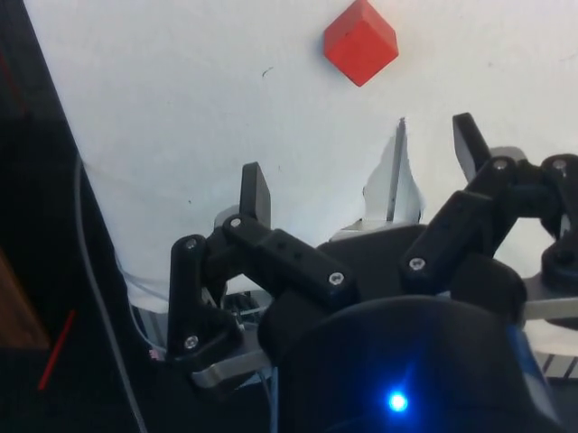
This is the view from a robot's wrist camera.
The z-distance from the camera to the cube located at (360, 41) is 49.3 centimeters.
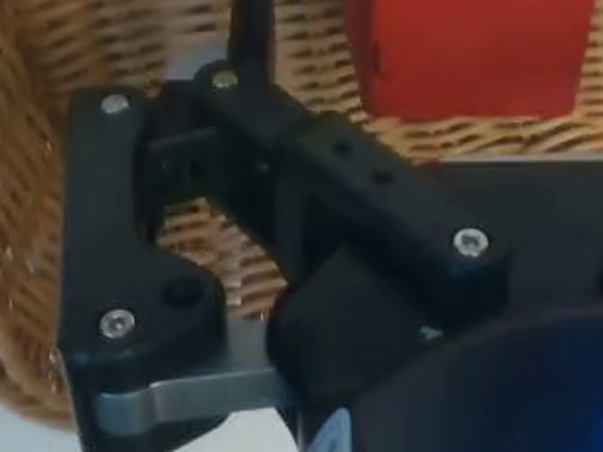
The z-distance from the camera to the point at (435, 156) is 34.2 centimeters.
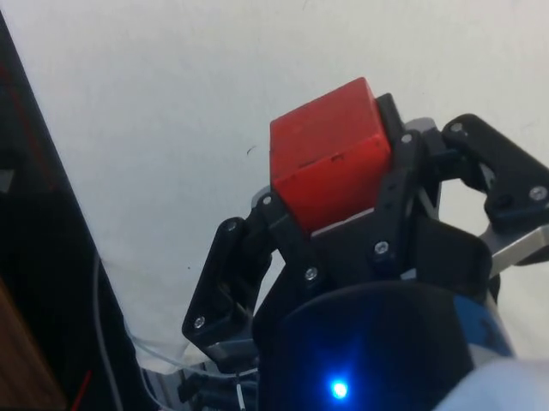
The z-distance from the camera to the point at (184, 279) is 74.5 centimeters.
